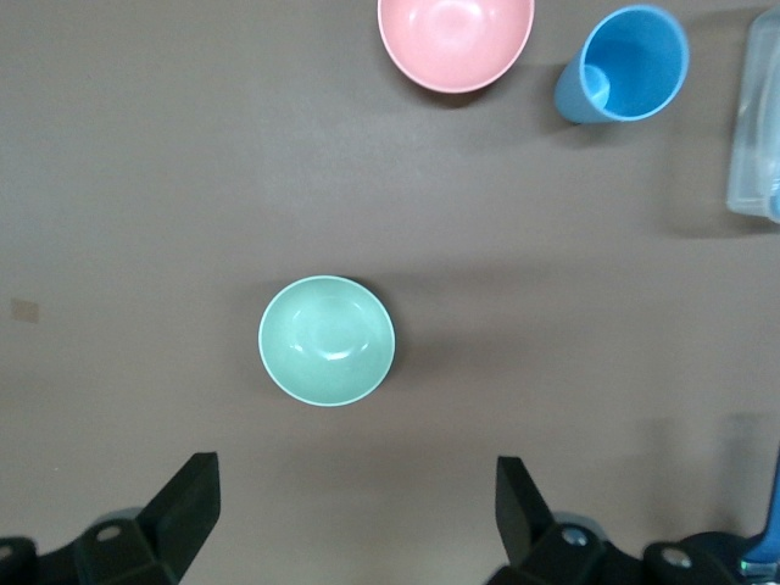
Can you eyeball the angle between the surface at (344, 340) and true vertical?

87 deg.

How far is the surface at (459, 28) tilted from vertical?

86 deg.

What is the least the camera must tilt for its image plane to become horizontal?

12 deg.

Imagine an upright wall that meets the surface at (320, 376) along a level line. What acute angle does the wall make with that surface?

36 deg.

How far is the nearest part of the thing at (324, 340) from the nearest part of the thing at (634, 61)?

25.1 cm.

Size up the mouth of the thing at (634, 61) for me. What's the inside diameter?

7.5 cm.

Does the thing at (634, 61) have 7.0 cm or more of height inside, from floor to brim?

Yes.

